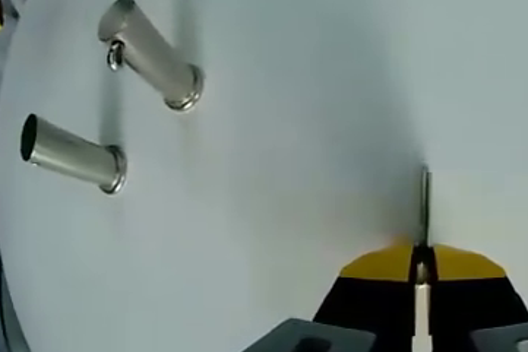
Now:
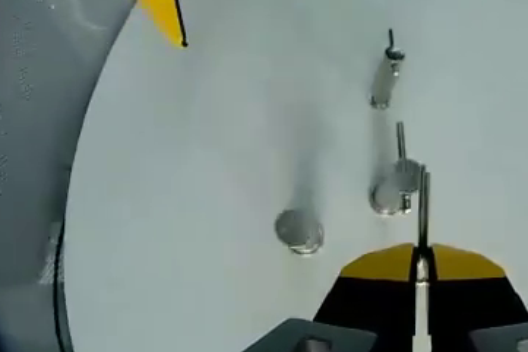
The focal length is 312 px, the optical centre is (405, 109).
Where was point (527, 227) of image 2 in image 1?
[425, 72]
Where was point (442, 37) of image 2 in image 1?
out of view
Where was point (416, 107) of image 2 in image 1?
out of view
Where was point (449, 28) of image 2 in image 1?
out of view
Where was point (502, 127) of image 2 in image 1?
out of view
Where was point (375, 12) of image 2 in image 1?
out of view
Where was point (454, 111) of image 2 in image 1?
out of view
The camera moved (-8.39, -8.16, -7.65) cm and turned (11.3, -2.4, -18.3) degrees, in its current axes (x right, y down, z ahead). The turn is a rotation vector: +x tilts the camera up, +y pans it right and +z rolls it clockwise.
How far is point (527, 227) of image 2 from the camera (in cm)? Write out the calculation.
In image 1: (425, 72)
Lens distortion: too large to triangulate
Depth ≈ 23.2 cm
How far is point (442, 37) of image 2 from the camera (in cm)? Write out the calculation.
In image 1: out of view, so can't triangulate
Depth ≈ 30.4 cm
